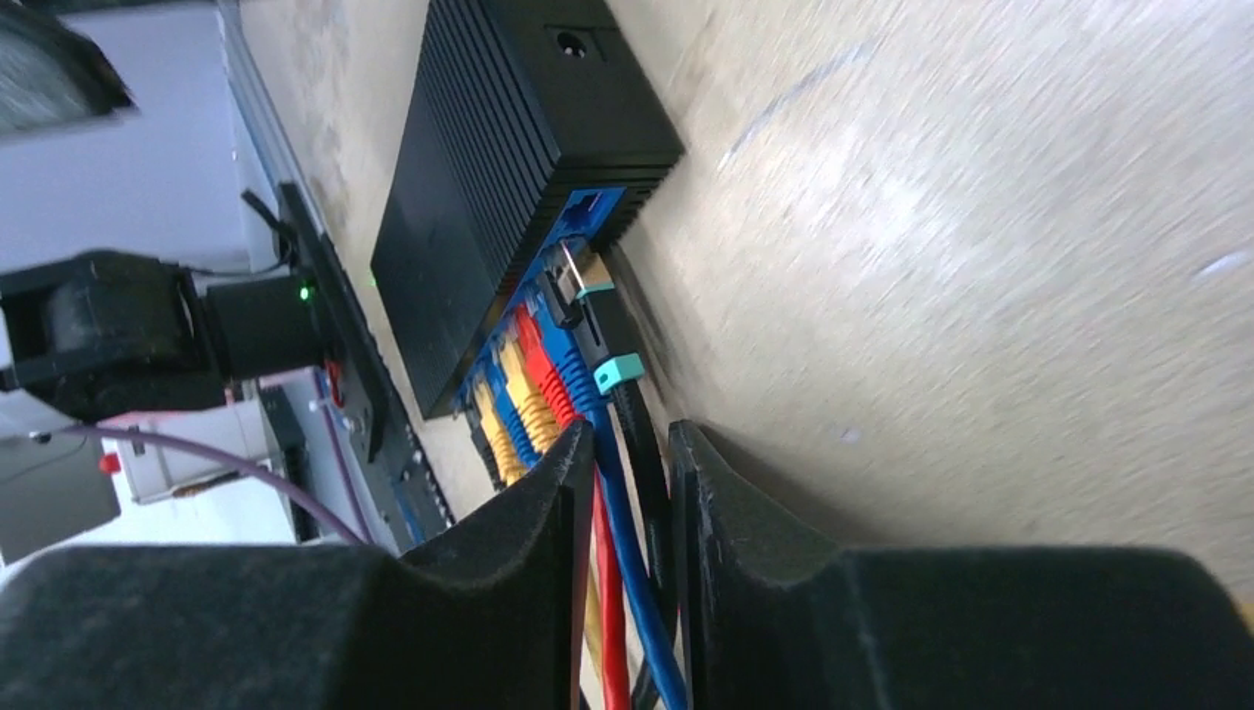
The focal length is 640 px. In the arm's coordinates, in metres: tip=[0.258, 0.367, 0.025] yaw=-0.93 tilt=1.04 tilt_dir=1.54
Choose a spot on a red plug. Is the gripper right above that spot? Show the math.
Red plug: at (541, 373)
Where the gripper would land: (630, 477)
Offset right in the image: about -0.030 m
Offset up in the image: about 0.020 m
Image right, in the arm's axes = (cos(yaw), sin(yaw)) = (cos(-0.93), sin(-0.93)) = (0.598, -0.802)
Image up, in the arm's axes = (-sin(yaw), cos(yaw)) = (0.802, 0.598)
Move = offset right * image right + offset up * image up = -0.030 * (0.598, -0.802) + 0.020 * (0.802, 0.598) = (-0.002, 0.036) m
New position = tip + move = (0.258, 0.367) + (-0.002, 0.036) = (0.256, 0.403) m
Length of the move = sqrt((-0.002)^2 + 0.036^2) = 0.036 m
Lined up (within 0.02 m)? 0.036 >= 0.02, so no
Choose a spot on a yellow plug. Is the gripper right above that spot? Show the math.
Yellow plug: at (494, 435)
Where the gripper would land: (630, 477)
Offset right in the image: about -0.065 m
Offset up in the image: about -0.007 m (measured parallel to the ground, though from here the point appears above the landing spot)
Image right, in the arm's axes = (cos(yaw), sin(yaw)) = (cos(-0.93), sin(-0.93)) = (0.598, -0.802)
Image up, in the arm's axes = (-sin(yaw), cos(yaw)) = (0.802, 0.598)
Move = offset right * image right + offset up * image up = -0.065 * (0.598, -0.802) + (-0.007) * (0.802, 0.598) = (-0.044, 0.048) m
New position = tip + move = (0.258, 0.367) + (-0.044, 0.048) = (0.214, 0.415) m
Length of the move = sqrt((-0.044)^2 + 0.048^2) = 0.065 m
Lined up (within 0.02 m)? 0.065 >= 0.02, so no
